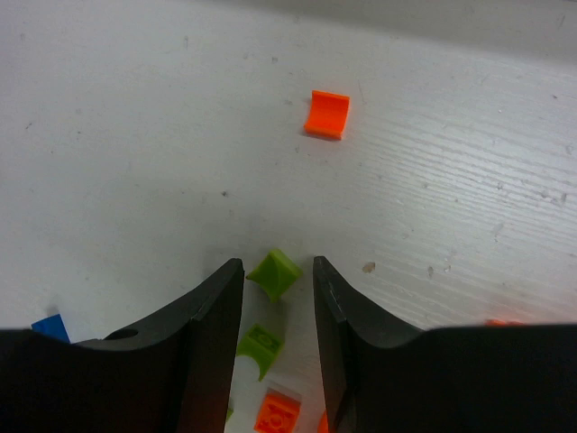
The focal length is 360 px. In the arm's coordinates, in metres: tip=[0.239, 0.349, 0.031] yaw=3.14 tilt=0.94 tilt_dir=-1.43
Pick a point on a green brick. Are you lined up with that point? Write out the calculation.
Green brick: pixel (277, 272)
Where the gripper would land, going straight down: (280, 264)
Gap right in the image ≈ -0.002 m
Gap up in the image ≈ -0.004 m
Image right, in the arm's axes = (cos(yaw), sin(yaw)) = (cos(3.14), sin(3.14)) = (-1.000, 0.002)
Image up, in the arm's axes = (-sin(yaw), cos(yaw)) = (-0.002, -1.000)
Move = gap right · image right + gap up · image up = -0.002 · (-1.000, 0.002) + (-0.004) · (-0.002, -1.000) = (0.002, 0.004) m
Goal = tip + move = (0.239, 0.349) + (0.002, 0.004) = (0.241, 0.353) m
Distance to move = √(0.002² + 0.004²) = 0.004 m
Lined up (within 0.02 m)? 0.004 < 0.02, so yes
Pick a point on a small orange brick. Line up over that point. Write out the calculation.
Small orange brick: pixel (279, 409)
Where the gripper would land, going straight down: (280, 264)
Gap right in the image ≈ -0.002 m
Gap up in the image ≈ -0.064 m
Image right, in the arm's axes = (cos(yaw), sin(yaw)) = (cos(3.14), sin(3.14)) = (-1.000, 0.002)
Image up, in the arm's axes = (-sin(yaw), cos(yaw)) = (-0.002, -1.000)
Move = gap right · image right + gap up · image up = -0.002 · (-1.000, 0.002) + (-0.064) · (-0.002, -1.000) = (0.002, 0.064) m
Goal = tip + move = (0.239, 0.349) + (0.002, 0.064) = (0.241, 0.413) m
Distance to move = √(0.002² + 0.064²) = 0.064 m
Already lined up (within 0.02 m)? 0.064 ≥ 0.02, so no
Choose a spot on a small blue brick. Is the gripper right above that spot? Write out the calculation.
Small blue brick: pixel (50, 327)
Where the gripper would land, going straight down: (280, 264)
Gap right in the image ≈ -0.114 m
Gap up in the image ≈ -0.031 m
Image right, in the arm's axes = (cos(yaw), sin(yaw)) = (cos(3.14), sin(3.14)) = (-1.000, 0.002)
Image up, in the arm's axes = (-sin(yaw), cos(yaw)) = (-0.002, -1.000)
Move = gap right · image right + gap up · image up = -0.114 · (-1.000, 0.002) + (-0.031) · (-0.002, -1.000) = (0.114, 0.031) m
Goal = tip + move = (0.239, 0.349) + (0.114, 0.031) = (0.353, 0.380) m
Distance to move = √(0.114² + 0.031²) = 0.118 m
Lined up (within 0.02 m)? 0.118 ≥ 0.02, so no
